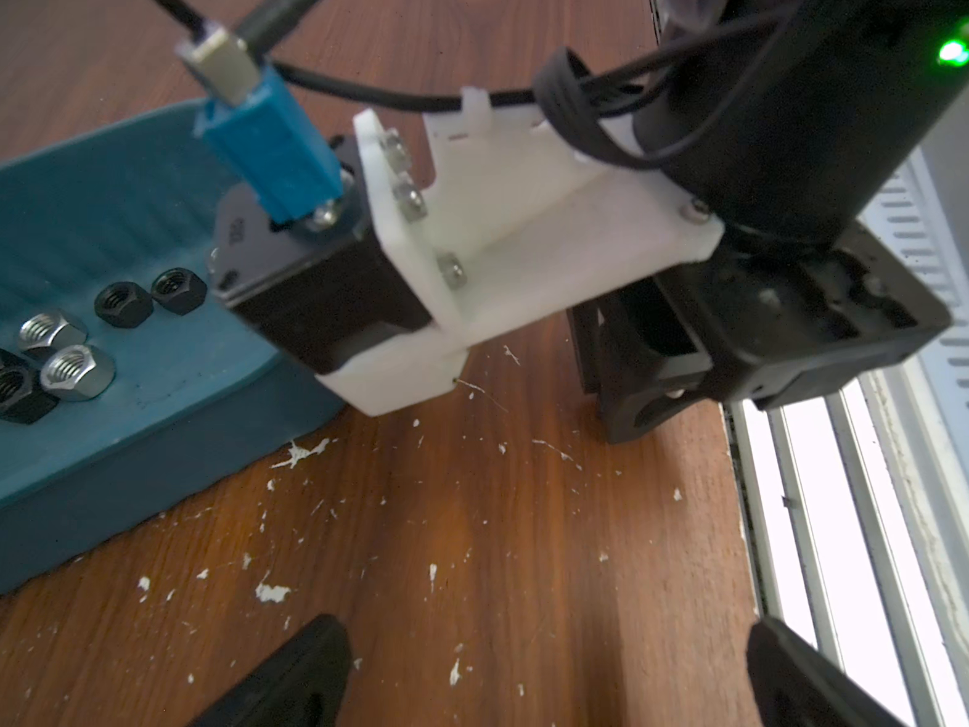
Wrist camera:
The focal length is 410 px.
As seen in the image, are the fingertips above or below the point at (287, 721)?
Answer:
The fingertips appear above the point at (287, 721) in the image.
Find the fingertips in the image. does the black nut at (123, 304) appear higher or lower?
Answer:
The black nut at (123, 304) is higher in the image.
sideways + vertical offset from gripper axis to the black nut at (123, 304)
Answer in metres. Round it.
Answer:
Move the gripper 0.22 m left and 0.03 m up.
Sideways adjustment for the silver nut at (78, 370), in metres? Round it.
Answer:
0.23 m left or so.
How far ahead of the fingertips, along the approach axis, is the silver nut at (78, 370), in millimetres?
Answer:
Around 124 mm forward.
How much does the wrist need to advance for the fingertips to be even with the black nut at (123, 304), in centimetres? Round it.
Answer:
Around 15 cm to go.
